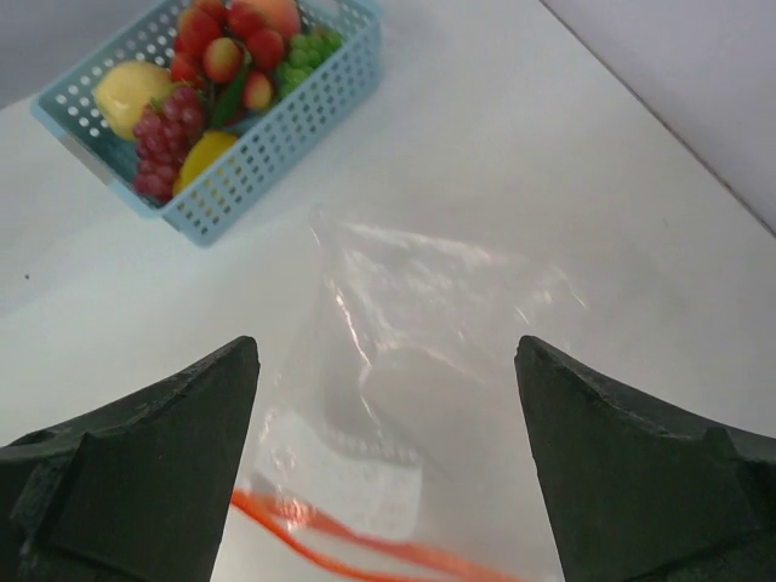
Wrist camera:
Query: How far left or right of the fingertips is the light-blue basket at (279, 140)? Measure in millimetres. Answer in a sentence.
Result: It comes to 102 mm to the left.
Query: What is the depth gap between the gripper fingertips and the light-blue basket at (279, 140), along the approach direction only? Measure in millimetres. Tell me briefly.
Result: Looks like 311 mm.
